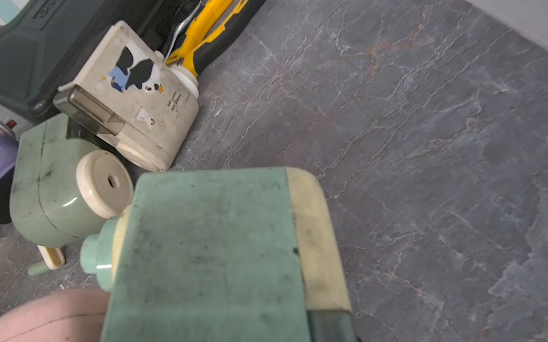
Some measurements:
Compared with point (44, 12), is point (364, 109) closer to the camera? yes
Find the depth of point (528, 271). Roughly is fine. It's roughly 6 inches from the lens.
So how far away from us is point (210, 24) in this picture? Roughly is fine. 11 inches from the camera.
What depth would a depth sensor at the camera report for point (318, 57)? Roughly is fine. The depth is 9 inches.
